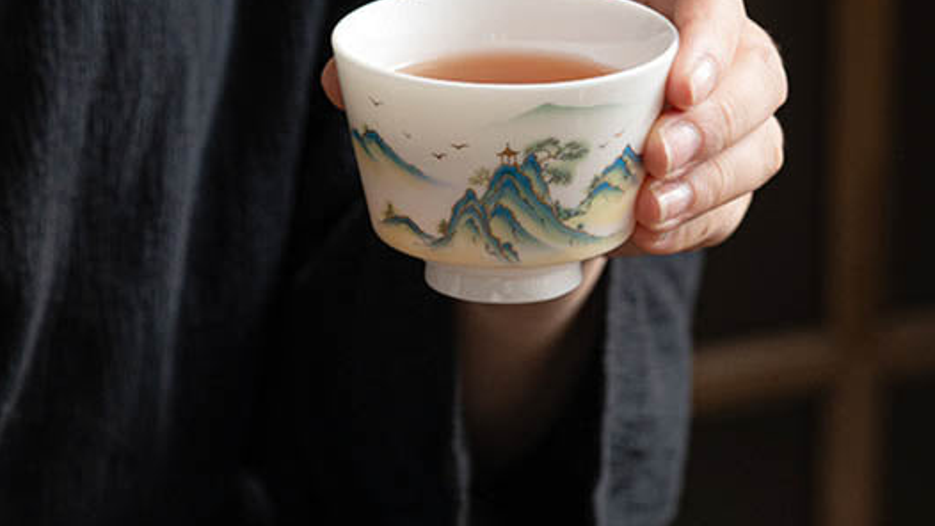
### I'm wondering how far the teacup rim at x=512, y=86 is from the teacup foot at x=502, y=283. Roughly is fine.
6 centimeters

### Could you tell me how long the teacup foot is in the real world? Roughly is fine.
4 centimeters

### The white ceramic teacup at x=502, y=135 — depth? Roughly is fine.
74 centimeters

